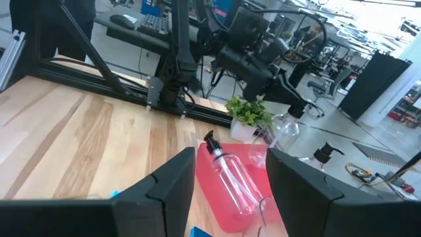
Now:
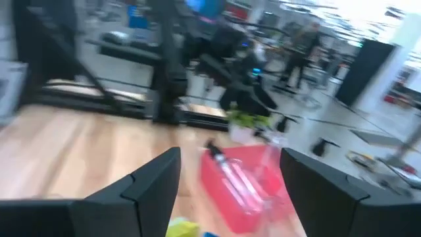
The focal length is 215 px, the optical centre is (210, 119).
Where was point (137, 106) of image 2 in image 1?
[139, 91]
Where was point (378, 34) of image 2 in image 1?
[390, 48]
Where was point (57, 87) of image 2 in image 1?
[60, 63]
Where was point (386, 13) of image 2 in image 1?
[400, 27]
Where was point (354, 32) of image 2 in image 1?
[367, 44]
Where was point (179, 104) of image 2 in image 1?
[183, 94]
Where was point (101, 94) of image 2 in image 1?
[104, 75]
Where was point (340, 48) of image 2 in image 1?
[351, 59]
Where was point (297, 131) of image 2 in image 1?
[298, 138]
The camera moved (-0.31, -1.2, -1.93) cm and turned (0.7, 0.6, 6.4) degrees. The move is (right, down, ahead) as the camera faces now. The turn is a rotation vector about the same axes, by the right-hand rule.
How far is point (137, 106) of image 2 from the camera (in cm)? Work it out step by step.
Same point in image 1: (139, 91)
Lens distortion: small
Corrected for the turn = (139, 91) rotated by (-0.7, -0.6, -6.4) degrees = (134, 102)
Parallax in y = 102 - 106 = -4 px, too small to triangulate
Estimated depth ≈ 69.4 cm
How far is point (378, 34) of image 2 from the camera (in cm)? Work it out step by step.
Same point in image 1: (390, 48)
Lens distortion: small
Corrected for the turn = (390, 48) rotated by (-0.7, -0.6, -6.4) degrees = (377, 32)
Parallax in y = 32 - 34 = -2 px, too small to triangulate
Estimated depth ≈ 468.8 cm
